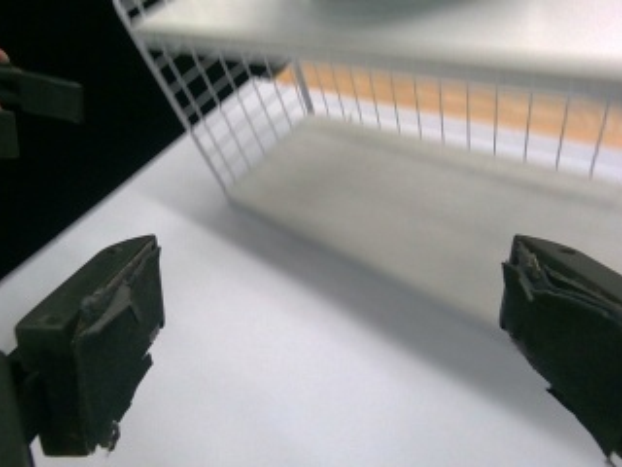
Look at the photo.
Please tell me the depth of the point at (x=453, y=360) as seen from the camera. 29.4 centimeters
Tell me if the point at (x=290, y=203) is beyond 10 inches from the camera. yes
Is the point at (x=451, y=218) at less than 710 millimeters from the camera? yes
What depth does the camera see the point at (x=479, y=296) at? 30.4 centimeters
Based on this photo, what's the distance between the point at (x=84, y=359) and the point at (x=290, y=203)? 36.8 centimeters
